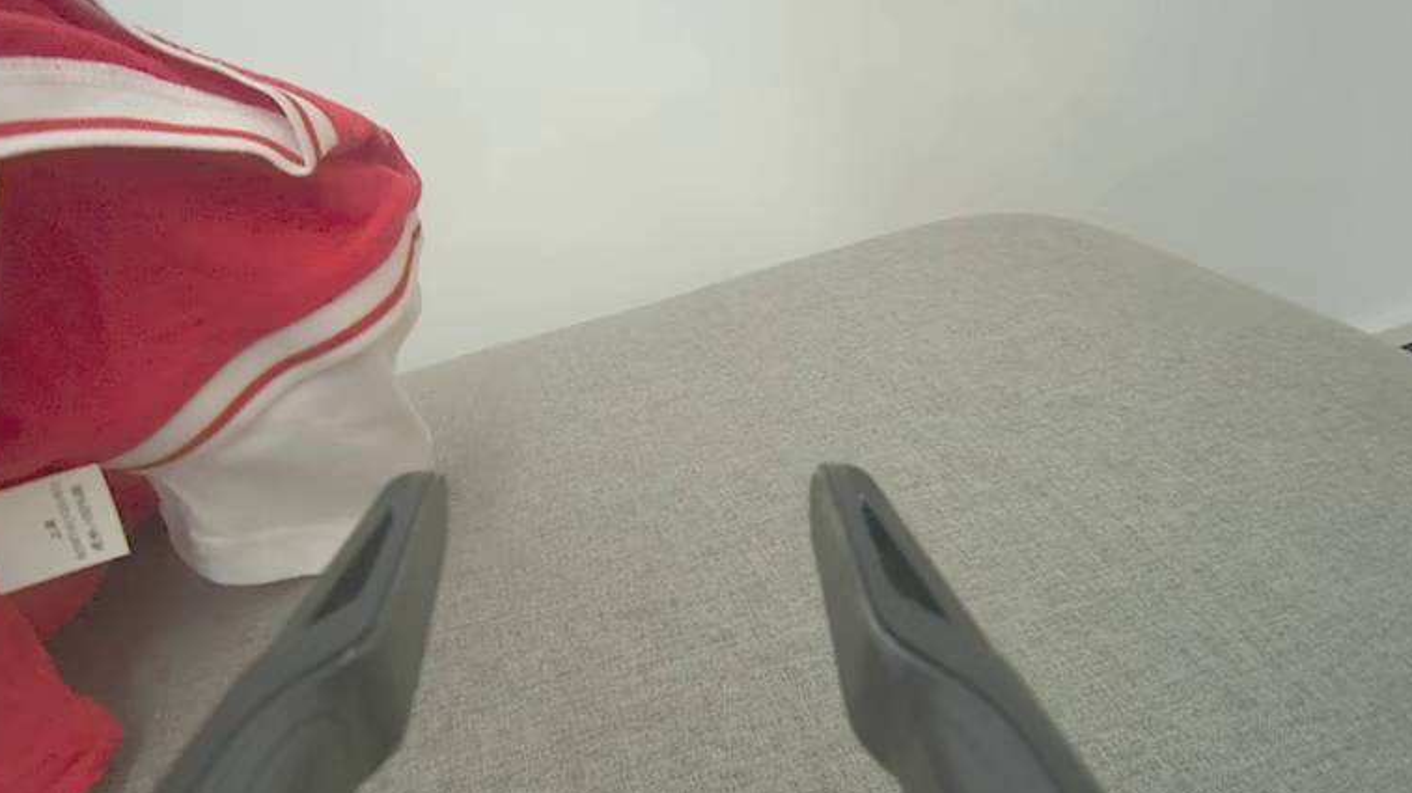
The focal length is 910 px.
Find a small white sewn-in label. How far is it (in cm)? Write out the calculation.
Location: (51, 519)
Edge pixels: (32, 481), (61, 574)
Apparent size = √((61 - 32)² + (574 - 481)²) = 97 px
Physical size ≈ 2.5 cm
Depth = focal length × physical size / apparent size = 910 × 2.5 / 97 = 23.5 cm
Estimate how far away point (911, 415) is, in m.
0.337
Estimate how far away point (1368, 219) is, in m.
0.772
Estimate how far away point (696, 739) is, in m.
0.234
